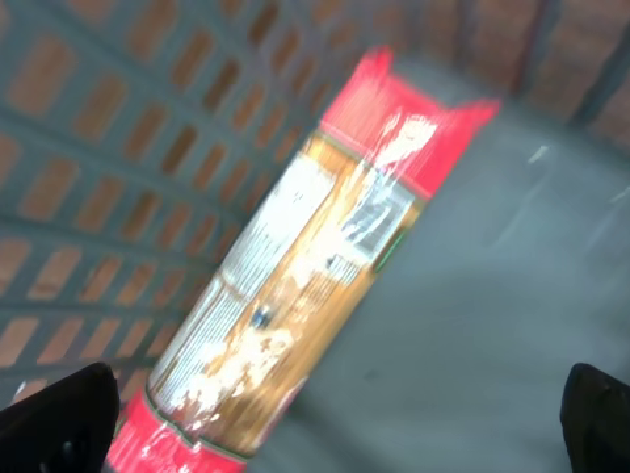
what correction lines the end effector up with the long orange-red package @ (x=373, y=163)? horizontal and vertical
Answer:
2.2 centimeters right, 0.6 centimeters up
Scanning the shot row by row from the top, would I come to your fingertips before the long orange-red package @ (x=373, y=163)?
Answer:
no
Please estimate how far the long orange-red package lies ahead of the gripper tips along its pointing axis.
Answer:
about 15.4 centimeters
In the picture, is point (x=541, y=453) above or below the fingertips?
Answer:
below
